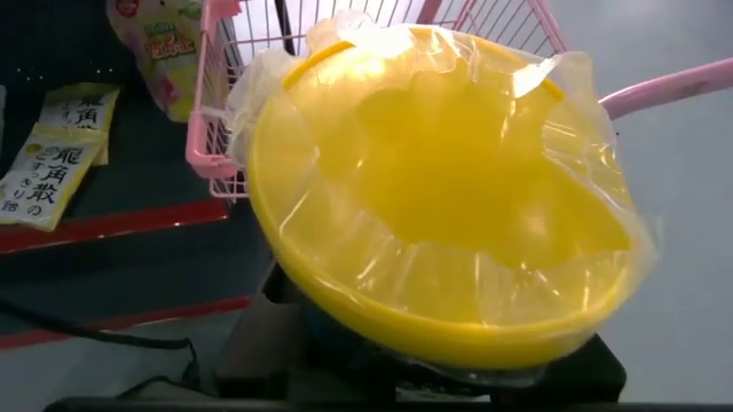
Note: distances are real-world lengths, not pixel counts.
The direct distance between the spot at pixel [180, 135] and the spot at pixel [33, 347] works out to 748 mm.
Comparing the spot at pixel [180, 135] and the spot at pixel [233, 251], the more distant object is the spot at pixel [233, 251].
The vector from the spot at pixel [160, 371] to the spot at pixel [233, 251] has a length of 349 mm.
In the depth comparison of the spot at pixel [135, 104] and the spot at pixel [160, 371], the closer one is the spot at pixel [135, 104].
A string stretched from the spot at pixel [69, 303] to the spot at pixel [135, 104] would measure 574 mm.
